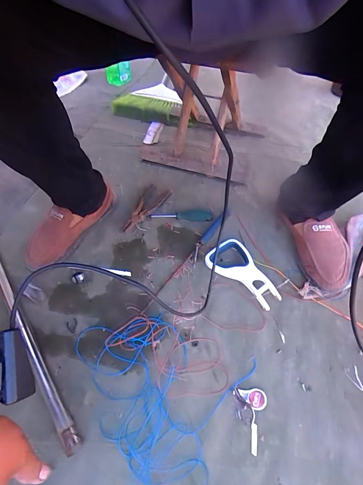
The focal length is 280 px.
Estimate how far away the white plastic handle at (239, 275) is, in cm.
55.6
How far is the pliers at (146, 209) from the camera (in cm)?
66.9
